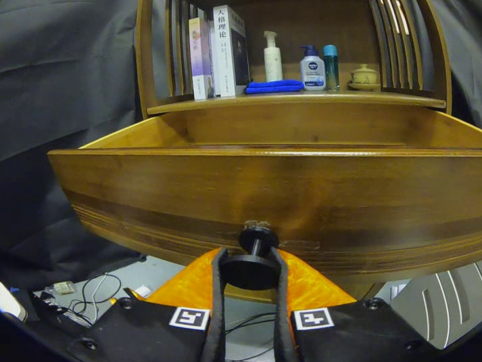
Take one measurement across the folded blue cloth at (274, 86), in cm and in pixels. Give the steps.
Physical size: about 13.4 cm
Endpoints: (245, 88), (303, 85)
Size in the image = sqrt((303 - 245)^2 + (88 - 85)^2) = 58 px
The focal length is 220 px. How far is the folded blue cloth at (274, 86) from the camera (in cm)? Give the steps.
Depth = focal length * physical size / size in the image = 220 * 13.4 / 58 = 50.8 cm
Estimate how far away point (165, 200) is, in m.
0.15
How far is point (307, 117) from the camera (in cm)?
38.9
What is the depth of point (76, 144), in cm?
67.2
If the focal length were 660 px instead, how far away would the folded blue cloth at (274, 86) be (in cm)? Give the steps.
Depth = focal length * physical size / size in the image = 660 * 13.4 / 58 = 152.5 cm
